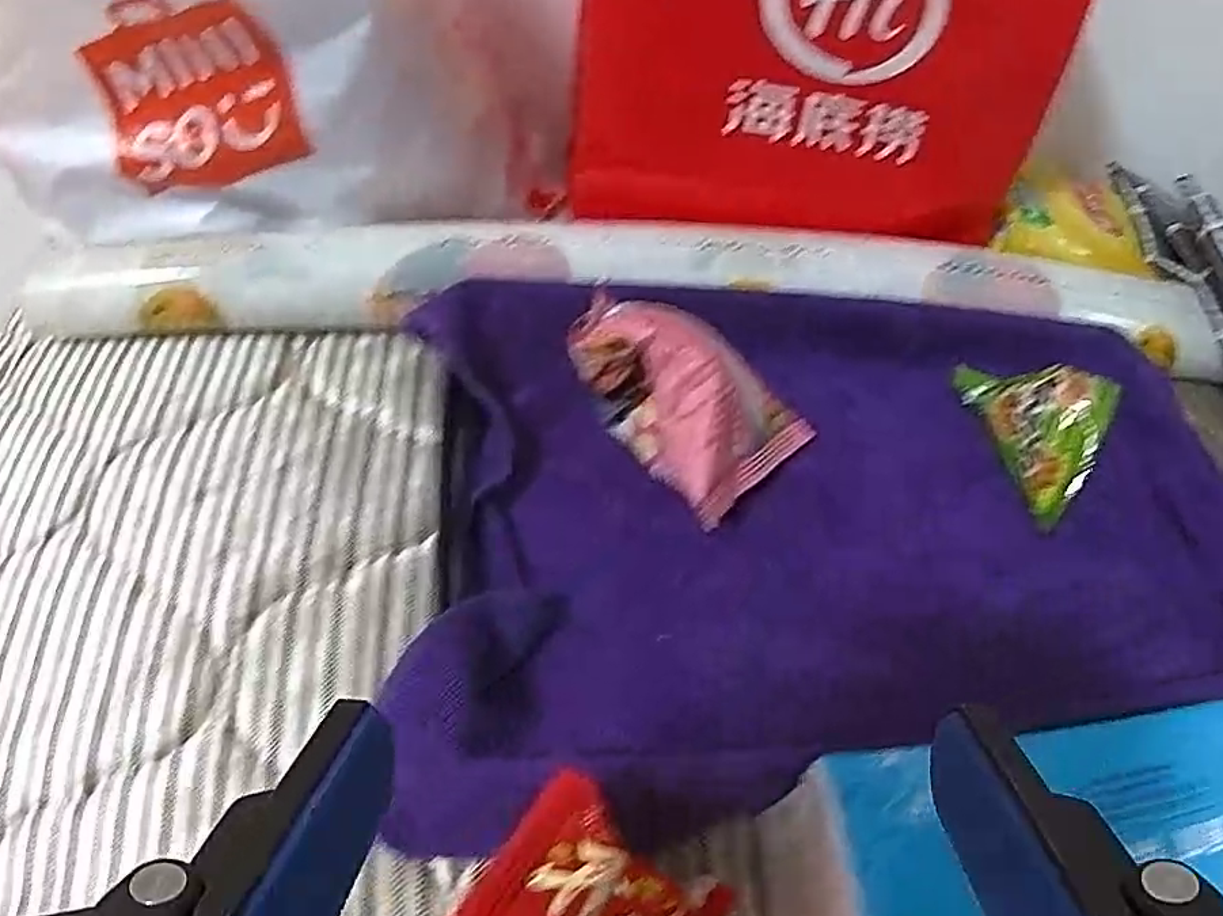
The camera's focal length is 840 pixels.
After mirroring the image left-to-right, is the purple cloth at (813, 580) on the right or left side?
A) left
B) right
A
If a sensor reports each object's distance from the lens in meters, which reading would be higher, the red snack packet at (589, 915) or the pink pouch at (684, 396)?
A) the red snack packet
B) the pink pouch
B
If the red snack packet at (589, 915) tows the green pouch at (1044, 418) behind it, which way is the pair heading in the image, left or right?
A) left
B) right
A
The purple cloth at (813, 580) should sit in the middle of the final image. Trimming is not allowed, only adding canvas: which side, right or left?
A) left
B) right
B
If the green pouch at (1044, 418) were spun around to face directly away from the pink pouch at (684, 396), which side of the picture would it be facing, right or left?
A) left
B) right
B
To stretch a string straight from the camera to one object, which needs the shorter string, the pink pouch at (684, 396) or the red snack packet at (589, 915)?
A) the pink pouch
B) the red snack packet
B
